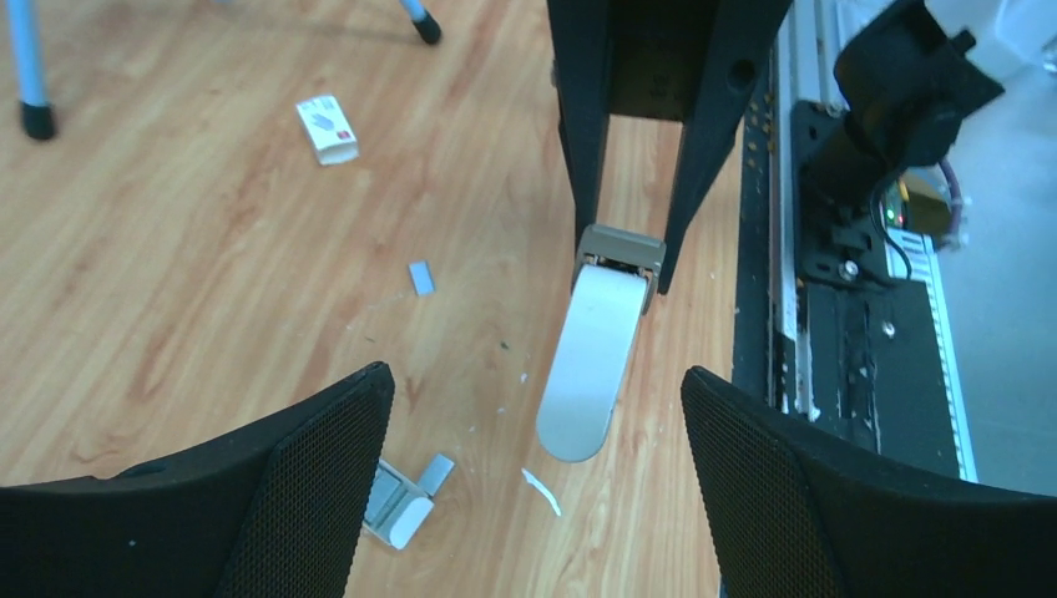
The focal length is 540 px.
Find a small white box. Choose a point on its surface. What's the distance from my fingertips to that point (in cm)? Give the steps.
Where the fingertips would meet: pixel (535, 371), depth ≈ 14.9 cm
Small white box: pixel (320, 112), depth ≈ 41.7 cm
Ahead = object depth - fingertip depth = 41.7 - 14.9 = 26.8 cm
Right of the fingertips ≈ -16.9 cm
Down from the fingertips ≈ -16.8 cm
Distance = sqrt(ahead^2 + right^2 + down^2) = sqrt(26.8^2 + (-16.9)^2 + (-16.8)^2) = 35.9 cm
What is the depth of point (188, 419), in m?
0.318
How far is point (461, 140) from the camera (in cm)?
44.2
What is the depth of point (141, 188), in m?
0.389
